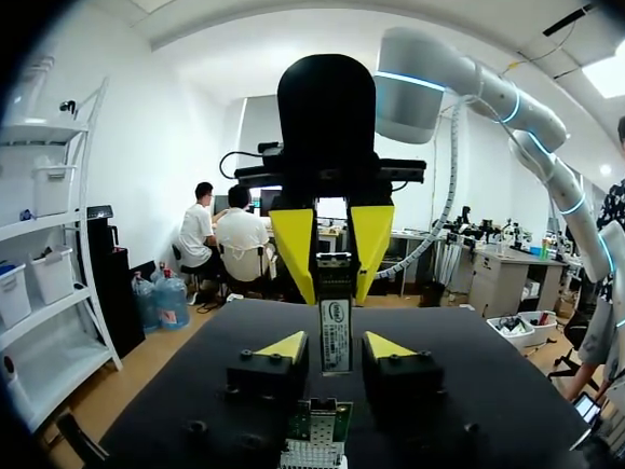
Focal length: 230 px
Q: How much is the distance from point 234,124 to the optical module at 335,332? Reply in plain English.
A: The distance is about 11.4 ft.
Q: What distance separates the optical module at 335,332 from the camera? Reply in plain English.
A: Depth: 0.3 ft.
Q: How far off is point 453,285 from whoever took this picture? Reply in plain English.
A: Somewhere near 6.8 ft.
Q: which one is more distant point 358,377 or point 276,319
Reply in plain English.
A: My answer is point 276,319.
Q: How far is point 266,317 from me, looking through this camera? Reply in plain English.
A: About 1.6 ft from the camera.
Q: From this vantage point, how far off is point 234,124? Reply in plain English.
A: Roughly 9.6 ft from the viewpoint.
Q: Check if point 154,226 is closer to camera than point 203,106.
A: Yes.
